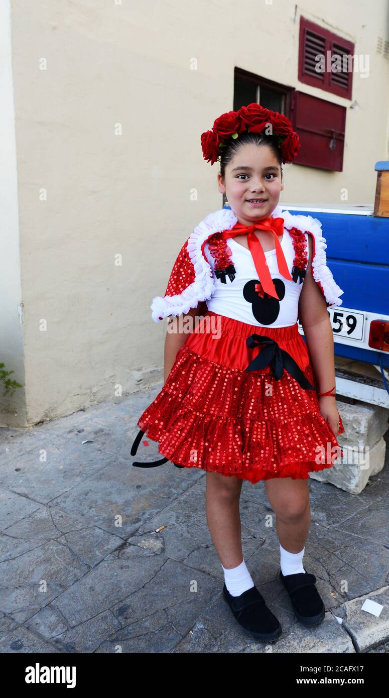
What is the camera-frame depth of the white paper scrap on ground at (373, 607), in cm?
196.8
